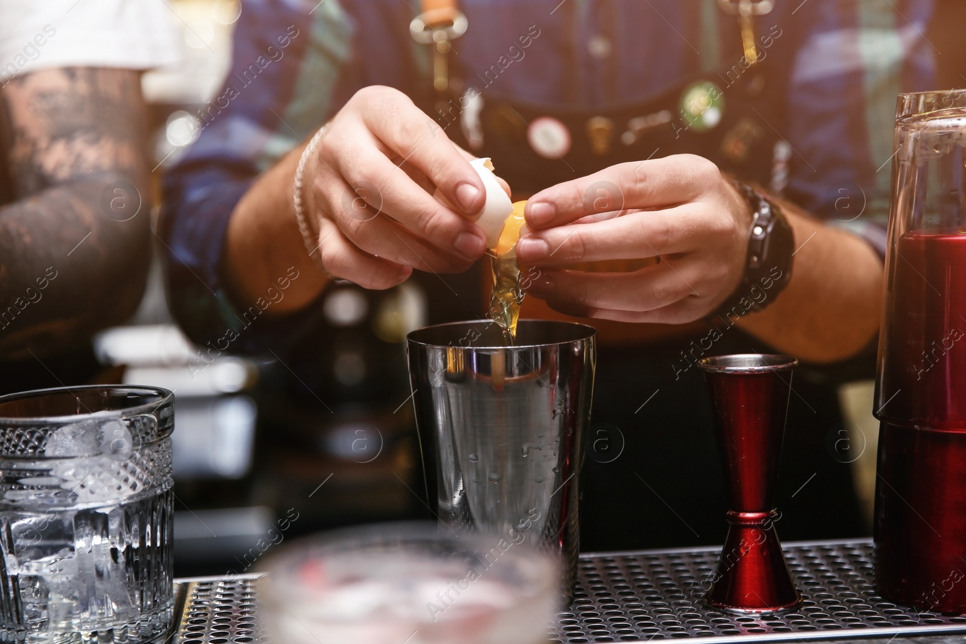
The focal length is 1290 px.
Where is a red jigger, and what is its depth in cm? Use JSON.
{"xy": [751, 479], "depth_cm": 58.3}
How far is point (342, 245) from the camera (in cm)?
65.2
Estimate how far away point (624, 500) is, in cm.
74.8
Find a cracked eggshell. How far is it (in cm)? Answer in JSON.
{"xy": [492, 204], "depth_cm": 58.7}
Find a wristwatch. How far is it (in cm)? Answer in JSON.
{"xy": [761, 257], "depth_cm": 70.8}
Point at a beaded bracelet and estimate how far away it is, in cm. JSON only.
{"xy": [299, 206], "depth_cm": 68.3}
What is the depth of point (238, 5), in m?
0.683
